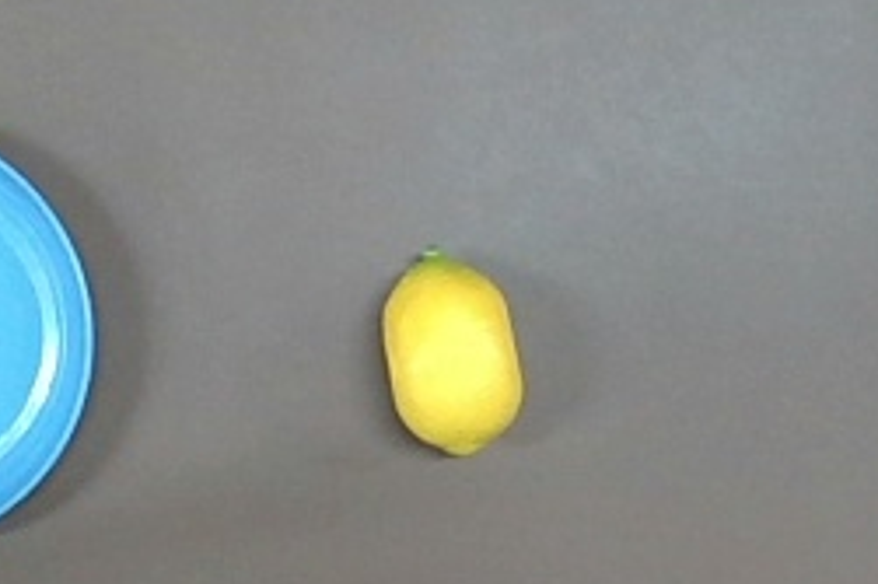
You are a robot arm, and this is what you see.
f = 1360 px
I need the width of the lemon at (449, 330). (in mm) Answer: My estimate is 55 millimeters.
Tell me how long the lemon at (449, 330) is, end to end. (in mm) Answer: Around 92 millimeters long.
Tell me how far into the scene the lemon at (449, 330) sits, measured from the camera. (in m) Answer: It's 0.58 meters away.
